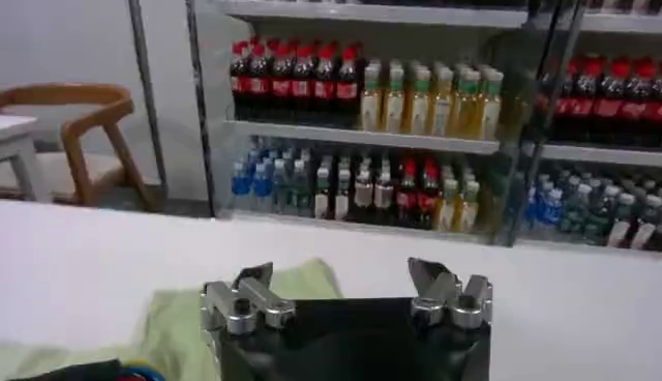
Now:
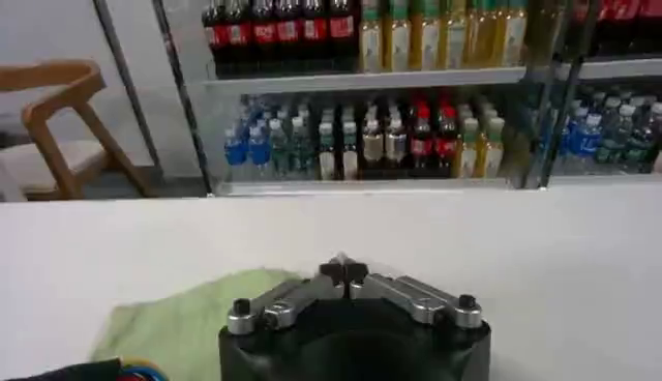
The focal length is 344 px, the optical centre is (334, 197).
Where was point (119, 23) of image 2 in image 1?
[154, 57]
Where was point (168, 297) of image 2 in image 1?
[193, 283]
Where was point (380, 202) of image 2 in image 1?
[347, 238]
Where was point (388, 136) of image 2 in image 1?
[377, 186]
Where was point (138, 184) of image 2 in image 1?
[145, 201]
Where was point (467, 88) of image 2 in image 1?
[449, 153]
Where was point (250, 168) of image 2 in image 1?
[252, 199]
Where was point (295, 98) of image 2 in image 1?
[299, 143]
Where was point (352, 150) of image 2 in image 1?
[344, 195]
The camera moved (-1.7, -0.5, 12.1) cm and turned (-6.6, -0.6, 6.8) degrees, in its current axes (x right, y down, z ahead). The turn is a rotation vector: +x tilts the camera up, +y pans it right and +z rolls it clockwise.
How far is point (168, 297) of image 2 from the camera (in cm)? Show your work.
Same point in image 1: (193, 283)
Lens distortion: small
Without the rotation = (193, 283) rotated by (6.6, 0.6, -6.8) degrees = (209, 257)
Parallax in x = 209 − 168 = 41 px
Pixels from centre = 209 − 334 = -125 px
Depth = (focal length × move right − pixels from centre × move ahead) ÷ parallax = (344 × (-1.7) − (-125) × 12.1) ÷ 41 = (-584.8 − (-1512.5)) ÷ 41 = 927.7 ÷ 41 = 22.6 cm
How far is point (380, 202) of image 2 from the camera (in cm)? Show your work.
Same point in image 1: (347, 238)
Lens distortion: small
Without the rotation = (347, 238) rotated by (6.6, 0.6, -6.8) degrees = (353, 196)
Parallax in x = 353 − 380 = -27 px
Pixels from centre = 353 − 334 = 19 px
Depth = (focal length × move right − pixels from centre × move ahead) ÷ parallax = (344 × (-1.7) − 19 × 12.1) ÷ (-27) = (-584.8 − 229.9) ÷ (-27) = -814.7 ÷ (-27) = 30.2 cm
